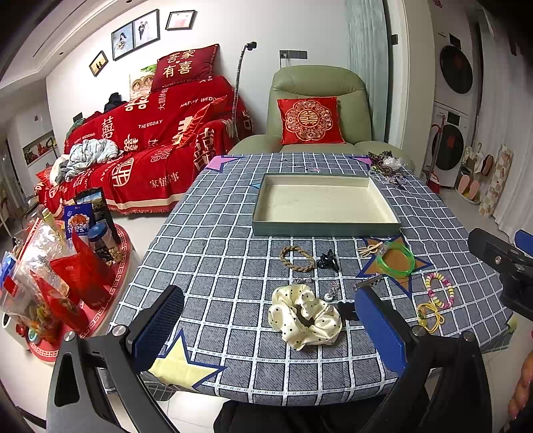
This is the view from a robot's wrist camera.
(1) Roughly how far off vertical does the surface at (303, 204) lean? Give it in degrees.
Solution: 90°
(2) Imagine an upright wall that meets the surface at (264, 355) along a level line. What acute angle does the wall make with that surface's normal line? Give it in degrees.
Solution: 0°
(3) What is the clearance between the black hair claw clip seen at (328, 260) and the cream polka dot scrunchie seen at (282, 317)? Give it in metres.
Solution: 0.073 m
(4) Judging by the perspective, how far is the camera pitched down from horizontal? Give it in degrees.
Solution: 36°
